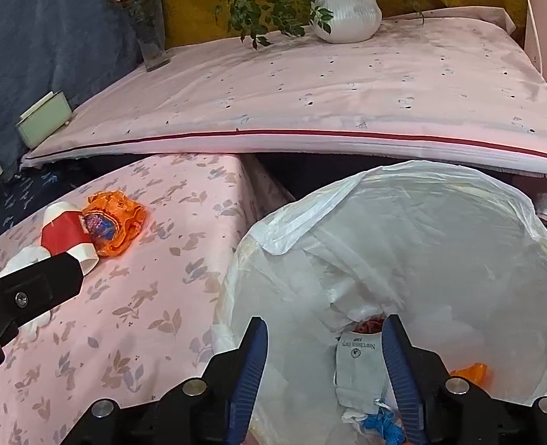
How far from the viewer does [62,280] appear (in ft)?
0.363

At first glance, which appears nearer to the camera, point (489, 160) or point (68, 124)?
point (489, 160)

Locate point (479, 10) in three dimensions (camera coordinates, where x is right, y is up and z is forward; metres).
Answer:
(0.501, 0.576, 0.573)

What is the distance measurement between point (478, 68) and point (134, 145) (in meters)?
0.578

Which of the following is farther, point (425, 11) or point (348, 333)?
point (425, 11)

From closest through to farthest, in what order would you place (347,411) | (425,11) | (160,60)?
(347,411) → (425,11) → (160,60)

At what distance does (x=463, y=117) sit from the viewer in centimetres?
28.0

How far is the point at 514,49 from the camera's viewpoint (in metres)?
0.439

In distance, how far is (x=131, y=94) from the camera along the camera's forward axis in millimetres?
808

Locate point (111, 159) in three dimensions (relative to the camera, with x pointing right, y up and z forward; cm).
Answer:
(-31.4, 12.4, 55.4)

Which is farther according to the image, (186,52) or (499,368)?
(186,52)

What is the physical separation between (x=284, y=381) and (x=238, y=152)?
278mm

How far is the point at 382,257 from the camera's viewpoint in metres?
0.321

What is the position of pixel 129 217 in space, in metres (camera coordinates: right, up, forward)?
(-0.165, 0.008, 0.341)

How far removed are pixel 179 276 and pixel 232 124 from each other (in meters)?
0.211

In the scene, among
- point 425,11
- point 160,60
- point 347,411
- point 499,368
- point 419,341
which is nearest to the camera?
point 499,368

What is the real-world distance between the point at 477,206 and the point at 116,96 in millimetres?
1002

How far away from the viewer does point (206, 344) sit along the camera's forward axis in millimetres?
212

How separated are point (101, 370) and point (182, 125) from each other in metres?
0.336

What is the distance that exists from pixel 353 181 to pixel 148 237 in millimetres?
219

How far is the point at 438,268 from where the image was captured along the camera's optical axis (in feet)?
0.984

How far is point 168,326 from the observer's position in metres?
0.234

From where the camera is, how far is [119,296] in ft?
0.910
